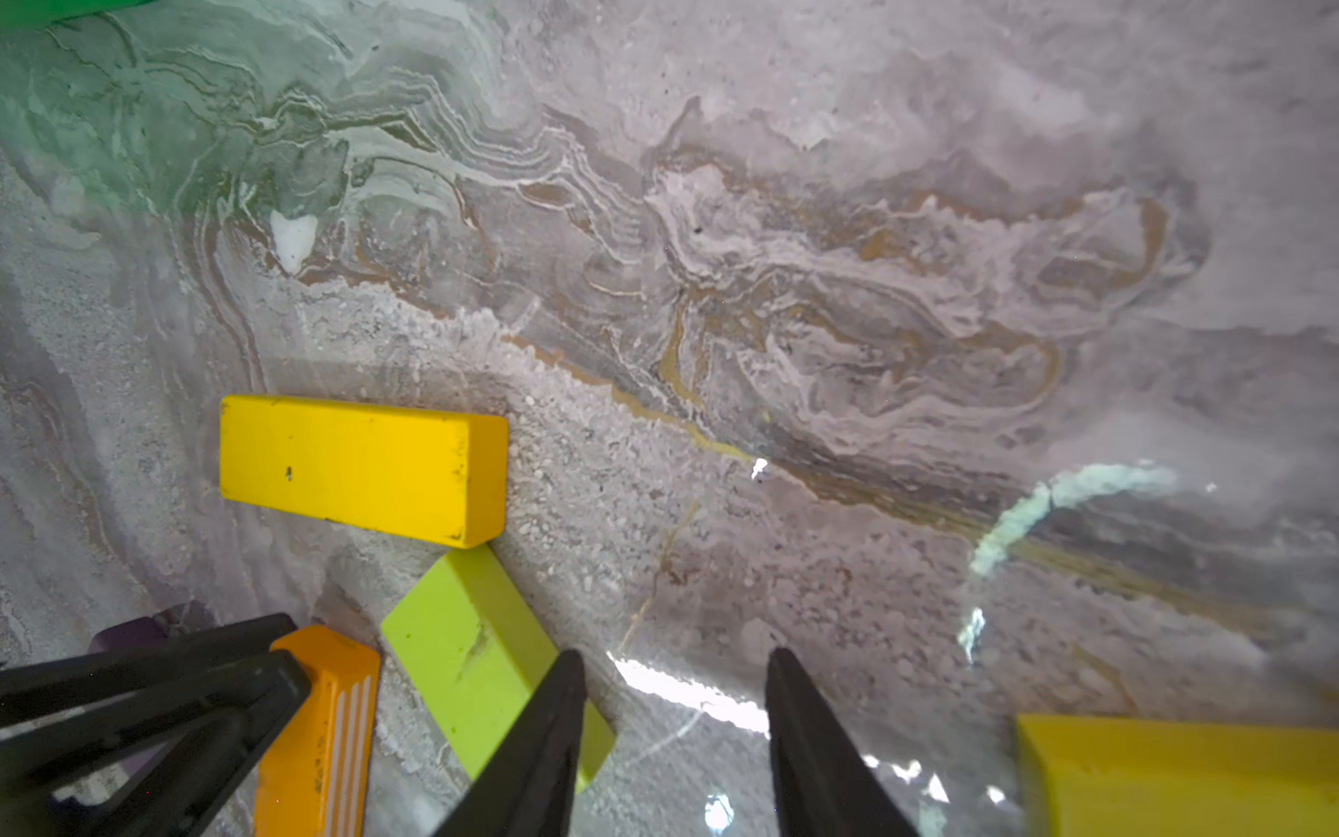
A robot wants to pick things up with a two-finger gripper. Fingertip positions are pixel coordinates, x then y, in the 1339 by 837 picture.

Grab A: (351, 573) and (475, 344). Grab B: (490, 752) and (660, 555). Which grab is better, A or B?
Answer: A

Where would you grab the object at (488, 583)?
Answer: [[371, 562], [471, 354]]

